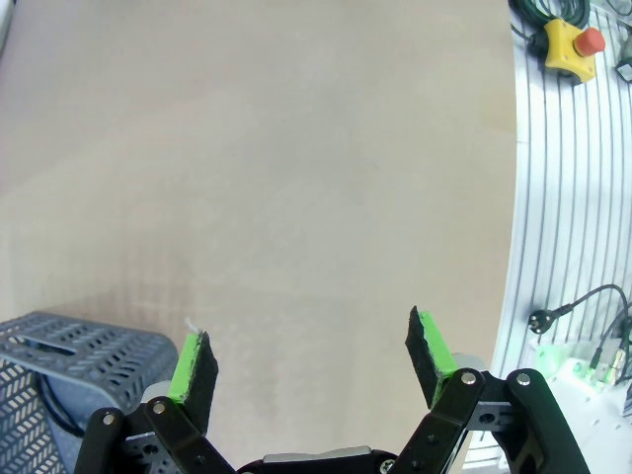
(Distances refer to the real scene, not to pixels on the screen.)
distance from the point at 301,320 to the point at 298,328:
0.8 centimeters
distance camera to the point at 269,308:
30.8 centimeters
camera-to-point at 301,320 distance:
30.9 centimeters
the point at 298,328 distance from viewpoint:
31.0 centimeters
